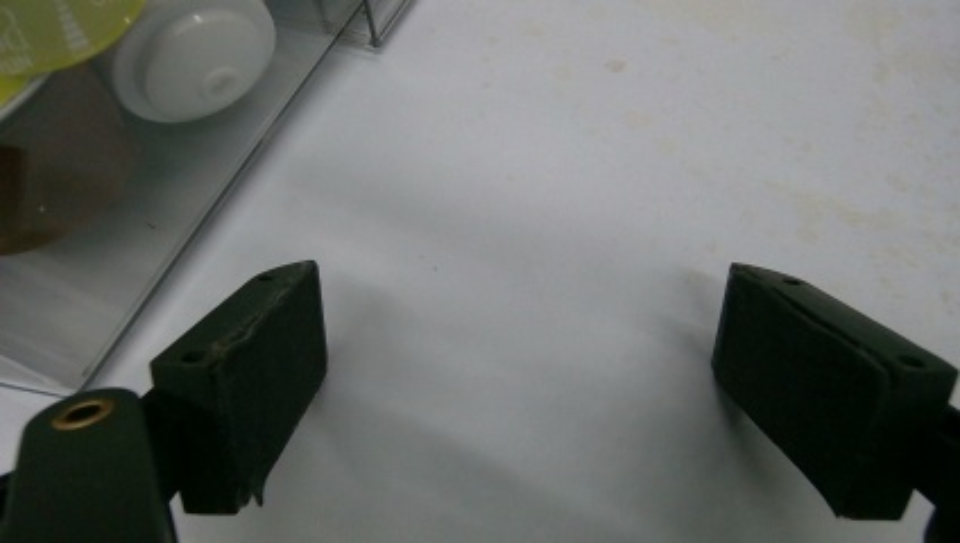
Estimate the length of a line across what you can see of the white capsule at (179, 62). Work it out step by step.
Real span: about 3.3 cm
Opposite edges: (109, 62), (270, 62)
Span in pixels = 270 - 109 = 161 px
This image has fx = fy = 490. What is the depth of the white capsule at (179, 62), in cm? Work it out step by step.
Distance from the camera = focal length * real span / span in pixels = 490 * 3.3 / 161 = 10.0 cm
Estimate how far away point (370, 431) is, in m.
0.098
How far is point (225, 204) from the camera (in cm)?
12.1
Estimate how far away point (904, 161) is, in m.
0.127
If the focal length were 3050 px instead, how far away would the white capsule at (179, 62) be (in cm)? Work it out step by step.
Distance from the camera = focal length * real span / span in pixels = 3050 * 3.3 / 161 = 62.5 cm
